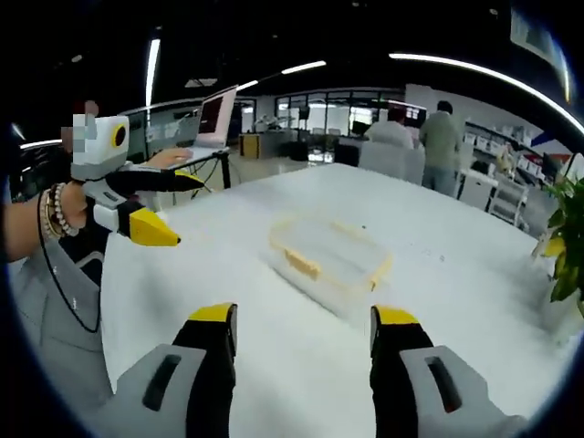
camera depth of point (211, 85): 171.8 in.
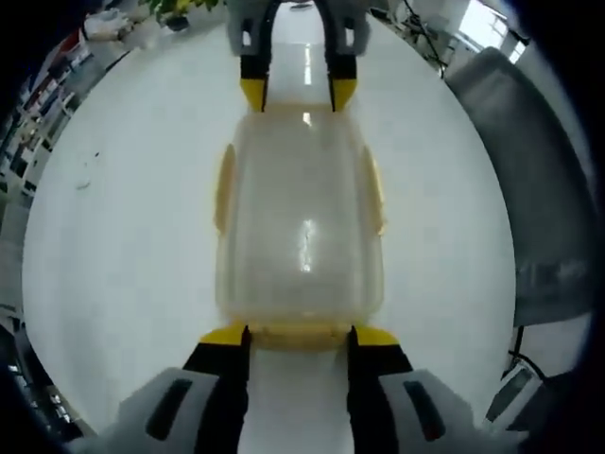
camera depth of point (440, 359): 4.4 in.
